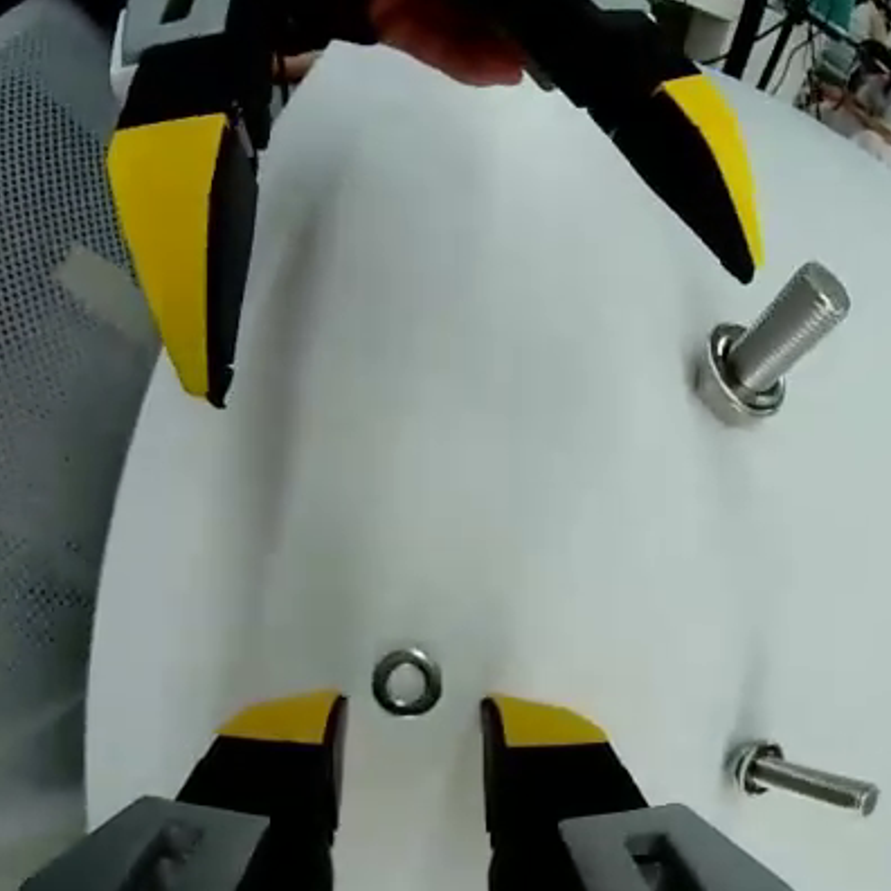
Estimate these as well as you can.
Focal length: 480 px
Would the small washer at (406, 680) make it through a 33 millimetres-wide passage? True or false?
=> True
Let me know the depth of the small washer at (406, 680). Give it in millimeters. Just the number.
=> 126
